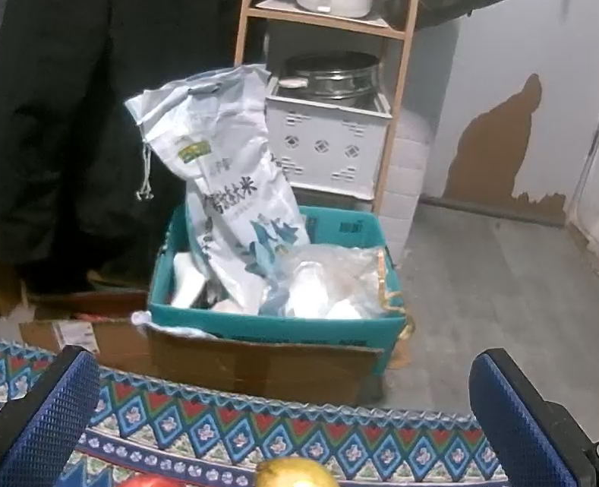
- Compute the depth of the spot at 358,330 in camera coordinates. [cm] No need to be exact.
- 62 cm
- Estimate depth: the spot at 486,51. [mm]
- 1426 mm
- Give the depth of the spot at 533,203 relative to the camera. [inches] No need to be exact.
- 68 in
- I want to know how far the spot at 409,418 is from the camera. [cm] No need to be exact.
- 45 cm
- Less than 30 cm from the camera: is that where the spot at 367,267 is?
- nope
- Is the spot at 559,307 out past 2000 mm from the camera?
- nope
